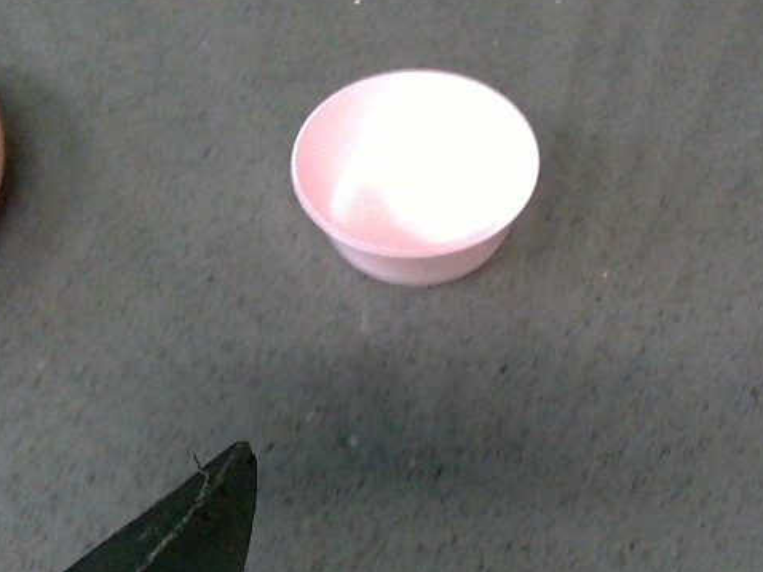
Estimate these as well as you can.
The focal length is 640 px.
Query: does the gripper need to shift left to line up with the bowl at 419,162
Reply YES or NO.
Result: YES
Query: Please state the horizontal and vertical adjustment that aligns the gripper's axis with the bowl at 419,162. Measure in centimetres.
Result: left: 3.6; down: 3.4
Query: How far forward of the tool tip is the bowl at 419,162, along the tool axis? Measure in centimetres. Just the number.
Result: 28.0
